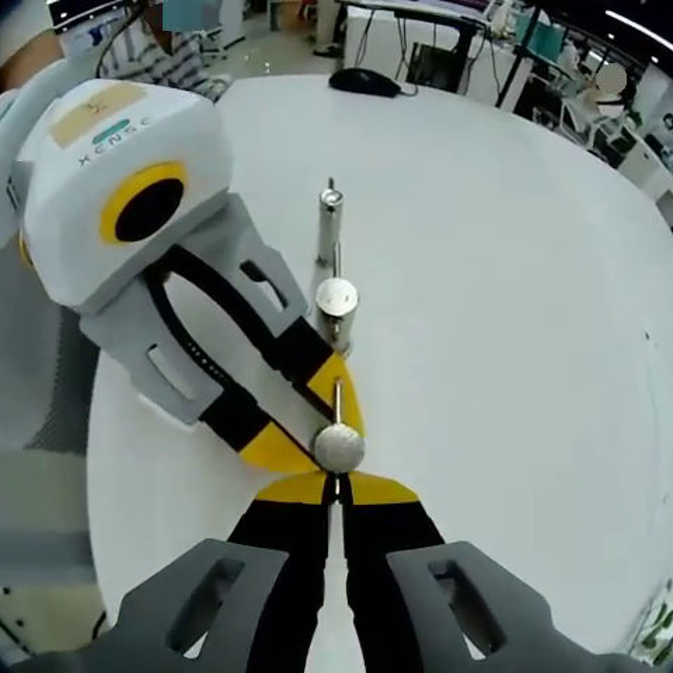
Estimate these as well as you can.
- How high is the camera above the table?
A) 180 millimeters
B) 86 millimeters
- A)
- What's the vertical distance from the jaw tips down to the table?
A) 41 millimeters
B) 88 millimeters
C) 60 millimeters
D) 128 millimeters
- A)
